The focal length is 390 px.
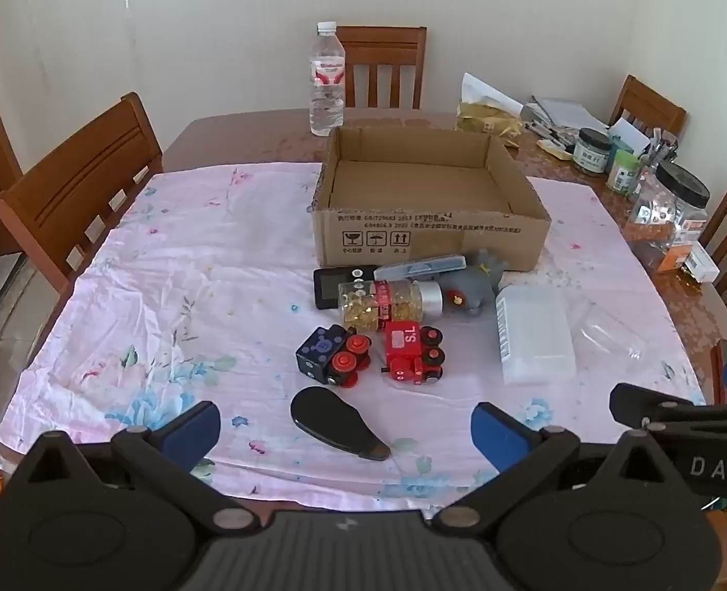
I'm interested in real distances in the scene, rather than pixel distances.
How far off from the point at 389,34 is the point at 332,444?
135.3cm

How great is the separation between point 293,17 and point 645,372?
4.723 feet

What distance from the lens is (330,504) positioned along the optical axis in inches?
9.61

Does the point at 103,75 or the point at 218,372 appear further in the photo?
the point at 103,75

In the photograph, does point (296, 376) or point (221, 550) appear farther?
point (296, 376)

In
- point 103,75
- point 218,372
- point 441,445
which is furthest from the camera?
point 103,75

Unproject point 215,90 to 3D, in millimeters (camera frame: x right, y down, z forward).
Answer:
(-571, -814, 1281)

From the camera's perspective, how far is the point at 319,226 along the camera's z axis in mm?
374

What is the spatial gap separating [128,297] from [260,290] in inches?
6.14

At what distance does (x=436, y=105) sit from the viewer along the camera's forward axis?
137.6 cm

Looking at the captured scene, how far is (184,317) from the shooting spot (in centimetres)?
35.8

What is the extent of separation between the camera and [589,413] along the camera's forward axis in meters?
0.298

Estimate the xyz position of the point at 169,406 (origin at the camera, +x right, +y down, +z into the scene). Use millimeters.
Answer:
(-168, 95, 293)

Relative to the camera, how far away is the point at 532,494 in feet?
0.216

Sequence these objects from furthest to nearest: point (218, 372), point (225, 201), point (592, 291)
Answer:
point (225, 201) > point (592, 291) > point (218, 372)

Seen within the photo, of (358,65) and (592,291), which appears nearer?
(592,291)

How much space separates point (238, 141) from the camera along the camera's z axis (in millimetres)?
663

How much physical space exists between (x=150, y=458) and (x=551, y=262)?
0.466 m

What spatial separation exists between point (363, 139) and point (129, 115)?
1.513 ft

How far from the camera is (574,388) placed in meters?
0.317

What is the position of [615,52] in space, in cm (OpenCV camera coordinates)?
(107.4, -104.0, 112.1)

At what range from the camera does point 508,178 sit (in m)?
0.486

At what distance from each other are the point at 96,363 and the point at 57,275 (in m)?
0.243
